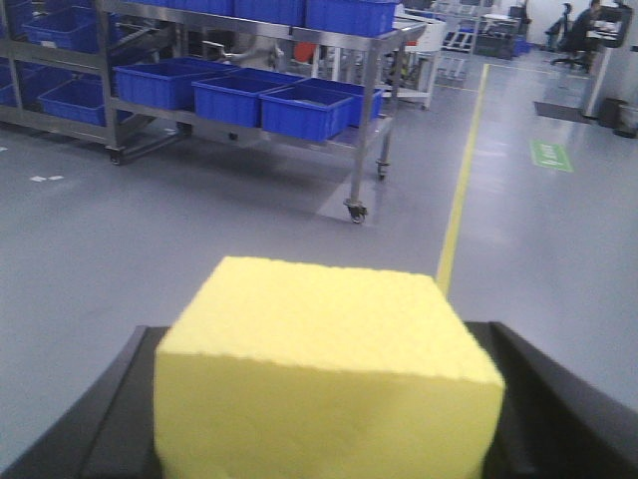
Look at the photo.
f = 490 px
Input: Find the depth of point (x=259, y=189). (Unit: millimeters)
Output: 2646 mm
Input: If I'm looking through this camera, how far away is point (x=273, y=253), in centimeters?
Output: 206.3 cm
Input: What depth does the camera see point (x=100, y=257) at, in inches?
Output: 75.8 in
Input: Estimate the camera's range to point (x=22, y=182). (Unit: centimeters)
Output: 244.3 cm
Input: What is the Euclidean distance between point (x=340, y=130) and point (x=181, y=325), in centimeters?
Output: 239.5 cm
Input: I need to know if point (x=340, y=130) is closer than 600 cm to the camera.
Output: yes
